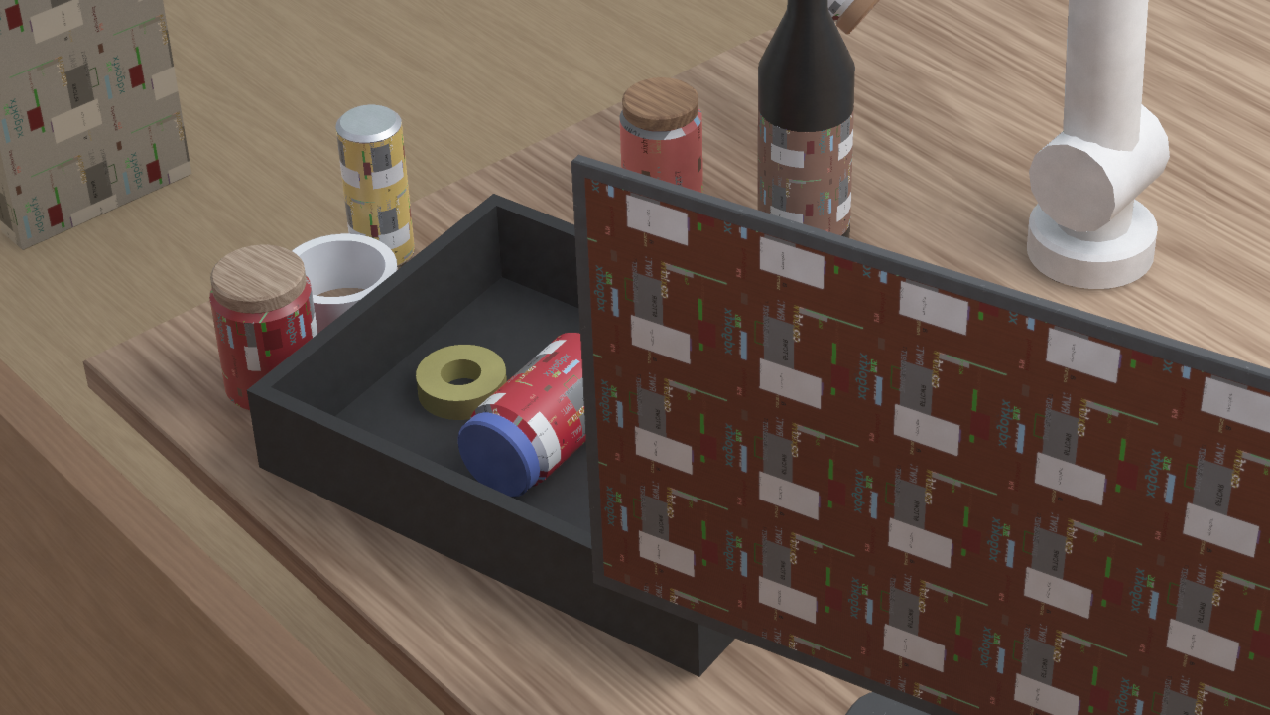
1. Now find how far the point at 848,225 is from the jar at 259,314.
1.6 ft.
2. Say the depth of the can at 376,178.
6.6 ft.
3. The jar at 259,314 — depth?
6.2 ft.
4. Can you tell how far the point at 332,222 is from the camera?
11.0 ft.
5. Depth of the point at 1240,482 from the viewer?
4.3 ft.
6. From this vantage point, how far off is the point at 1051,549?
4.6 ft.
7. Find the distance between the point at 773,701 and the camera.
5.6 ft.
